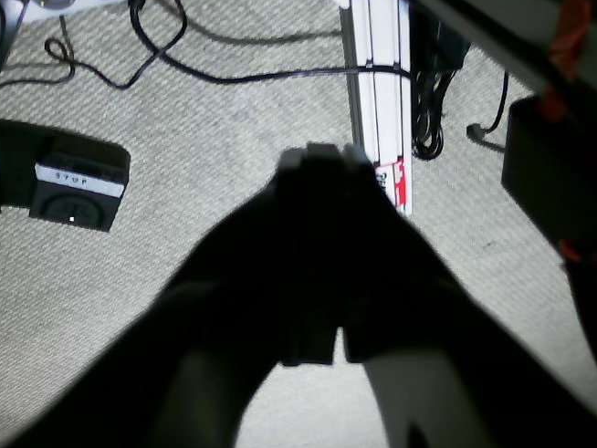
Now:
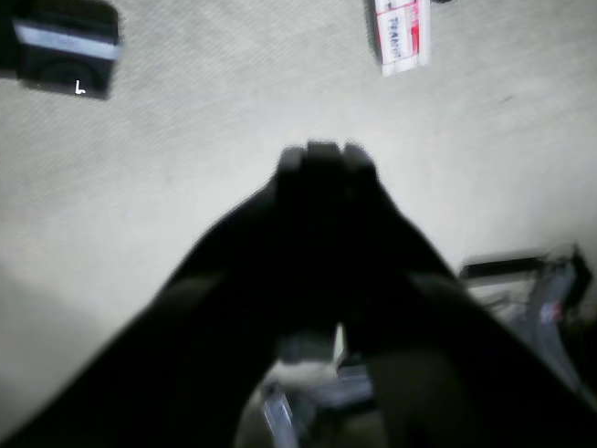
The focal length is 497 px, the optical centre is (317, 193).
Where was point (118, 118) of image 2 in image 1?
[115, 246]
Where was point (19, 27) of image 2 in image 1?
[37, 166]
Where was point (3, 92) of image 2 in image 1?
[9, 219]
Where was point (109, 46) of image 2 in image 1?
[116, 185]
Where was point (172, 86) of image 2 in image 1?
[171, 220]
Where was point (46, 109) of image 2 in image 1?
[47, 235]
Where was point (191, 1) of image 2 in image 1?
[197, 149]
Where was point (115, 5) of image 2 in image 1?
[127, 148]
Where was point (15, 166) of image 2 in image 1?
[8, 287]
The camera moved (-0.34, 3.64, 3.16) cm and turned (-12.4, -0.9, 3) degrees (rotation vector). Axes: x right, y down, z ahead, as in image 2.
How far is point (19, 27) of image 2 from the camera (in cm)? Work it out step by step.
Match in image 1: (37, 166)
Lens distortion: small
Corrected for the turn = (37, 166) rotated by (12.4, 0.9, -3) degrees = (34, 71)
Shift in y = 71 − 27 = 44 px
Pixels from centre = 71 − 193 = -122 px
Depth = (focal length × move down − pixels from centre × move ahead) / shift = (497 × 3.64 − (-122) × 3.16) / 44 = (1809.08 − (-385.52)) / 44 = 2194.6 / 44 = 49.9 cm
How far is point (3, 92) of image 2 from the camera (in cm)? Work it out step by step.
Match in image 1: (9, 219)
Lens distortion: small
Corrected for the turn = (9, 219) rotated by (12.4, 0.9, -3) degrees = (16, 127)
Shift in y = 127 − 92 = 35 px
Pixels from centre = 127 − 193 = -66 px
Depth = (focal length × move down − pixels from centre × move ahead) / shift = (497 × 3.64 − (-66) × 3.16) / 35 = (1809.08 − (-208.56)) / 35 = 2017.64 / 35 = 57.6 cm
